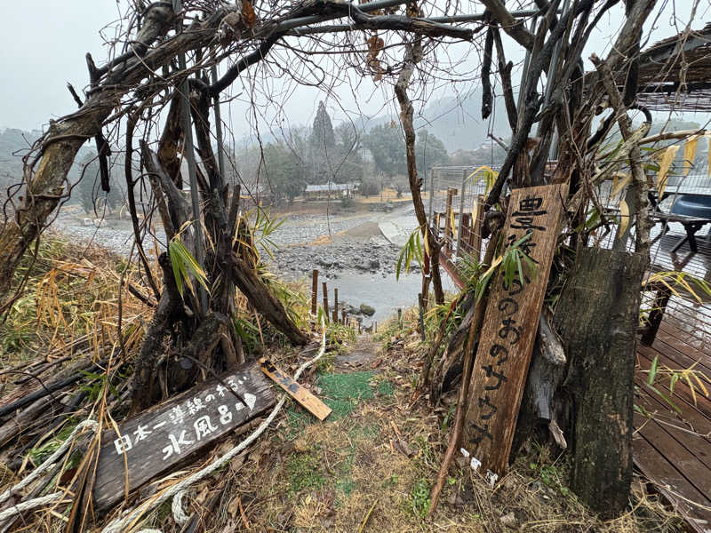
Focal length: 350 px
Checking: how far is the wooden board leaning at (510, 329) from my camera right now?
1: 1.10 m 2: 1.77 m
2
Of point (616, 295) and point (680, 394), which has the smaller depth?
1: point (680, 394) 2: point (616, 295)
2
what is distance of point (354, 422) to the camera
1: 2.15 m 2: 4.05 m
1
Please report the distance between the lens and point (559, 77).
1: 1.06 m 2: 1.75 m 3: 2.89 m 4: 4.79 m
2
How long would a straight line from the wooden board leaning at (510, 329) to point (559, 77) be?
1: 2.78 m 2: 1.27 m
2
